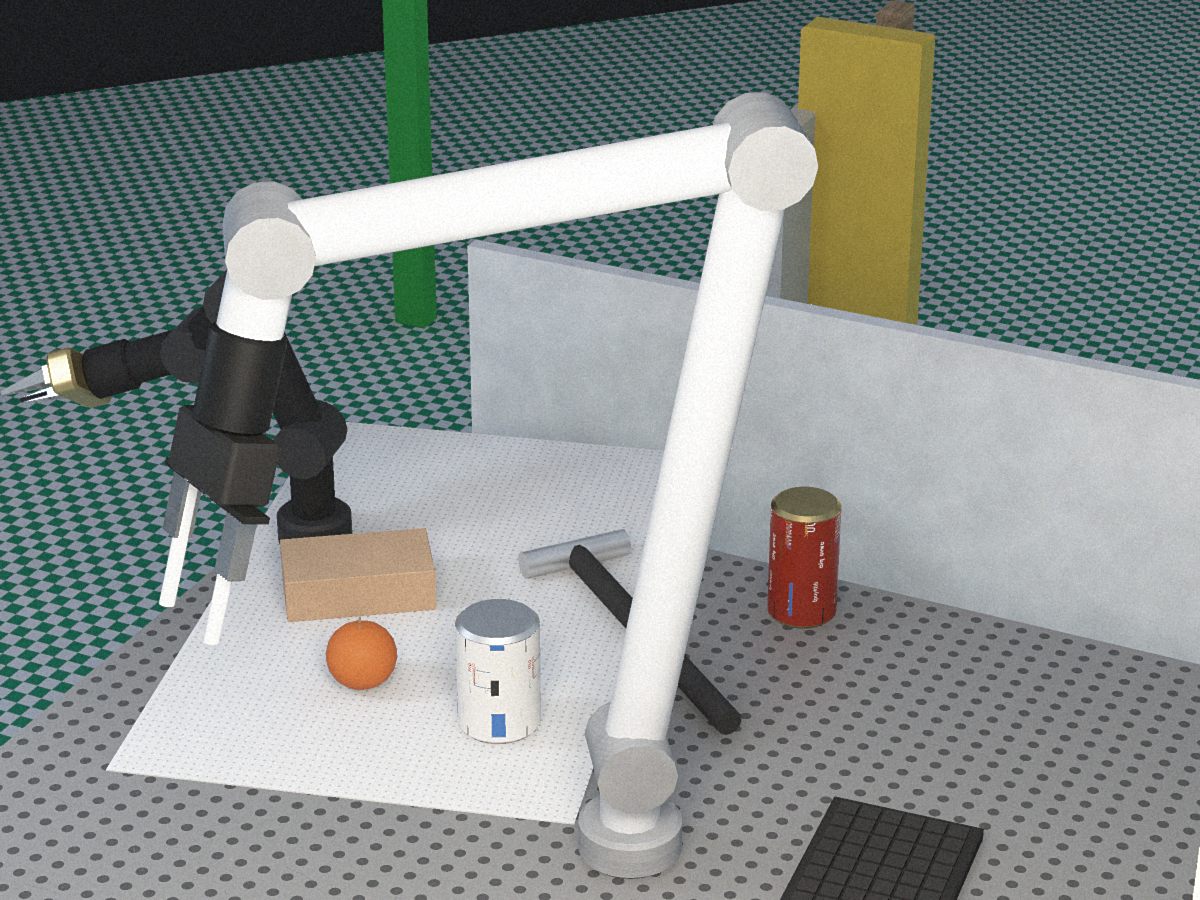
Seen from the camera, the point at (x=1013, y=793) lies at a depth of 2.29 m.
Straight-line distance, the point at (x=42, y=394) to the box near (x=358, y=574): 0.42 m.
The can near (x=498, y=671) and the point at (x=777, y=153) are 0.61 m apart.
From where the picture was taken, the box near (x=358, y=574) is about 2.52 m away.
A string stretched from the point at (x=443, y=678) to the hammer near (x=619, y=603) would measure 0.19 m.
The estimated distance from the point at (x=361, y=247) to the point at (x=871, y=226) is 1.93 m.
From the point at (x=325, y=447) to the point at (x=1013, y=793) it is 0.75 m.
